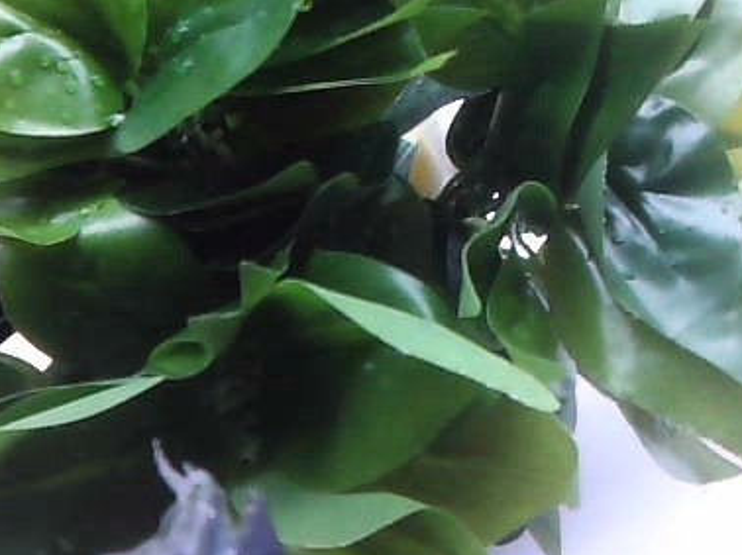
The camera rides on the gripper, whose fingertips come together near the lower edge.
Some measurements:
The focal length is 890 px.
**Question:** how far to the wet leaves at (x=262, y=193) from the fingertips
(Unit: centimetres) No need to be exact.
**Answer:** ~10 centimetres

